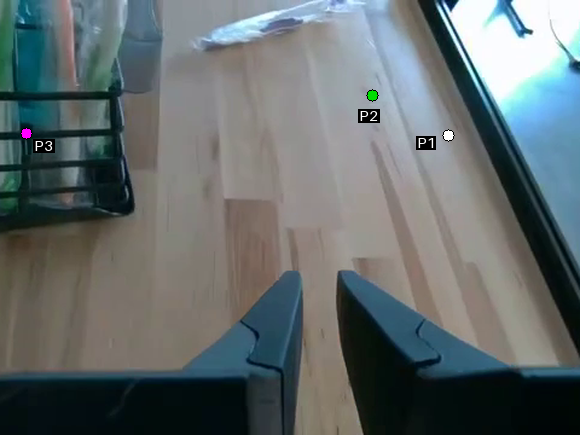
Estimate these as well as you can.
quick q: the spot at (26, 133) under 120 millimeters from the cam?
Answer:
no
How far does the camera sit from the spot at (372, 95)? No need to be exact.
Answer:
378 millimeters
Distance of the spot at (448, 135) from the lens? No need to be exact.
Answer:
387 millimeters
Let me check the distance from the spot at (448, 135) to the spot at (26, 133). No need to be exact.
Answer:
351 millimeters
